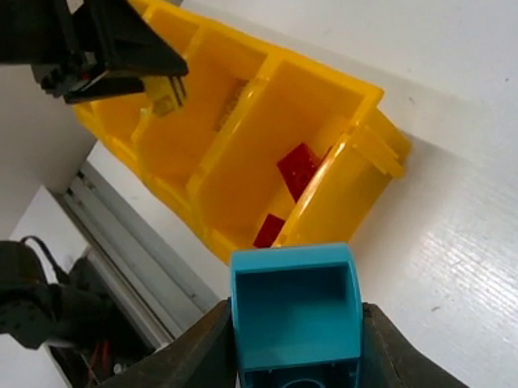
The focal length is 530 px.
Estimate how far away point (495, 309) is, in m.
0.341
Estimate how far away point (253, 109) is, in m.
0.426
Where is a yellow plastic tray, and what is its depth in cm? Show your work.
Pixel: (261, 101)
Edges: (199, 236), (278, 47)
Apparent size = sqrt((278 - 199)**2 + (236 - 47)**2) = 205 px
Physical size ~ 17.1 cm
Depth = focal length * physical size / apparent size = 530 * 17.1 / 205 = 44.2 cm
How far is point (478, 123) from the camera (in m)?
0.391
